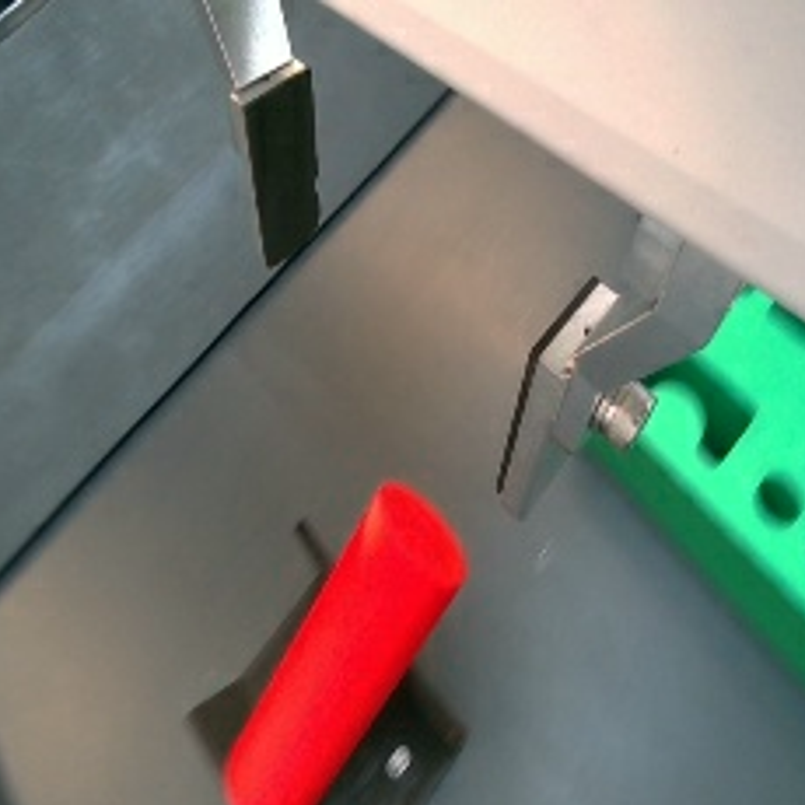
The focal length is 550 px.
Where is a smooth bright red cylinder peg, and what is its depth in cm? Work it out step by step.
Location: (400, 568)
Endpoints: (292, 641), (386, 694)
Size in the image = sqrt((386 - 292)^2 + (694 - 641)^2) = 108 px
True size: about 4.9 cm
Distance = focal length * true size / size in the image = 550 * 4.9 / 108 = 25.0 cm
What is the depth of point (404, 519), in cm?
24.5
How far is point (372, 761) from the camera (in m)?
0.320
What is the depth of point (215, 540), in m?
0.384
